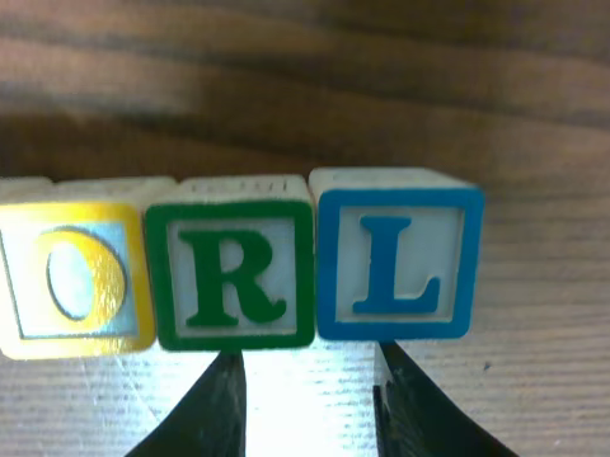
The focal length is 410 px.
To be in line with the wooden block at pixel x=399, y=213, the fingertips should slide two centimetres right.
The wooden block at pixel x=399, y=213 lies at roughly seven centimetres from the camera.
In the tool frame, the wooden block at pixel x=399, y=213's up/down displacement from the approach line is four centimetres up.
